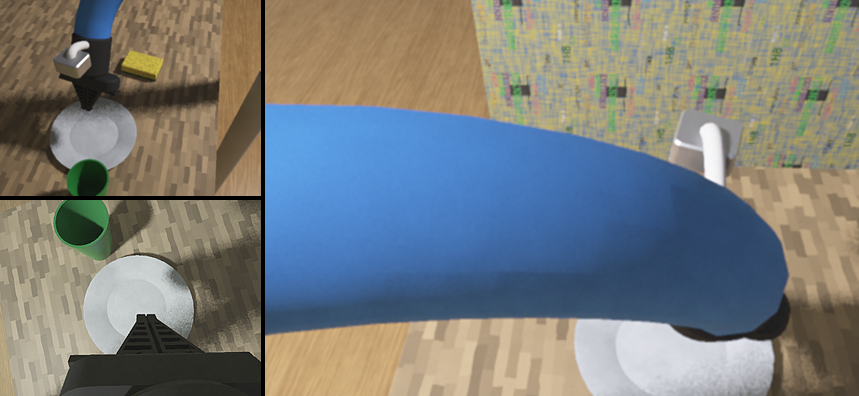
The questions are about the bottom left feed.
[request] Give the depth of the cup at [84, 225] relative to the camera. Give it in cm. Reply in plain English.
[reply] The cup at [84, 225] is at a depth of 20.0 cm.
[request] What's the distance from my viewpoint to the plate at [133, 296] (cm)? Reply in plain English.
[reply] The range from the camera to the plate at [133, 296] is 23.9 cm.
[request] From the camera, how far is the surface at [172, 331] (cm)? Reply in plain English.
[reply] The depth of the surface at [172, 331] is 12.0 cm.
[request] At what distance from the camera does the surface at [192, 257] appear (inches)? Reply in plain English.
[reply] Looking through the camera, the surface at [192, 257] is about 9.5 in away.
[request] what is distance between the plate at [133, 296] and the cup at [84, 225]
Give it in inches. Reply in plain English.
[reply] A straight line from the plate at [133, 296] to the cup at [84, 225] would be 6.0 in long.
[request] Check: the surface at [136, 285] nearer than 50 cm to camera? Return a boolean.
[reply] True
